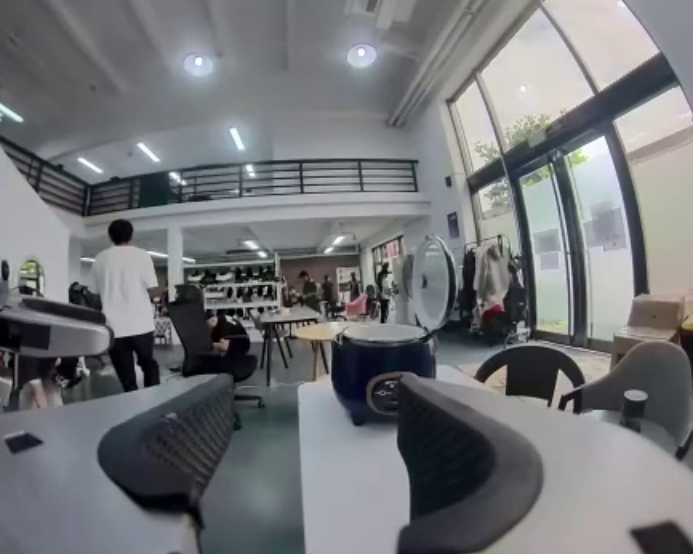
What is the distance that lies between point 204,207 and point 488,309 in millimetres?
6265

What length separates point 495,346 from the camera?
357.8 centimetres

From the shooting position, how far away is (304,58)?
441.3cm

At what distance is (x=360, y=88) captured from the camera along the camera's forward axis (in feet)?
18.154

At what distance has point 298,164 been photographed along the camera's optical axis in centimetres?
556.7

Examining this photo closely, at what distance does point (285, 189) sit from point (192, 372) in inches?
189.08

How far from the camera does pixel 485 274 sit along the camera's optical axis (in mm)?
3838

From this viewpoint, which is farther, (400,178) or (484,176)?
(400,178)

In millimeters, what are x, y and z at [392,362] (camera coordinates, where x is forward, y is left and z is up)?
(550, -108, -195)

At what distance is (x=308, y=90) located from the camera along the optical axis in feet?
17.491

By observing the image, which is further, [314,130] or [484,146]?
[314,130]

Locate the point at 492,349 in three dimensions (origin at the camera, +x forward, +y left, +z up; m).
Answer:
(3.476, -2.227, -1.109)

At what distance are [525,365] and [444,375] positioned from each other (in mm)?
794

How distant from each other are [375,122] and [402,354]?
7.220 m

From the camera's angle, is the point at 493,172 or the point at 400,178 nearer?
the point at 493,172

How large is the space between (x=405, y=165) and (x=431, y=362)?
6.574 m

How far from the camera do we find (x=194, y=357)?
193.3 cm

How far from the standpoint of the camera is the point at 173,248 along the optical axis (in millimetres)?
4998

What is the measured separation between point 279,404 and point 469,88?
661.4cm

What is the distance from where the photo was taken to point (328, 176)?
5.747m

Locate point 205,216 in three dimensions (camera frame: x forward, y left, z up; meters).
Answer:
(5.073, 3.325, 1.419)
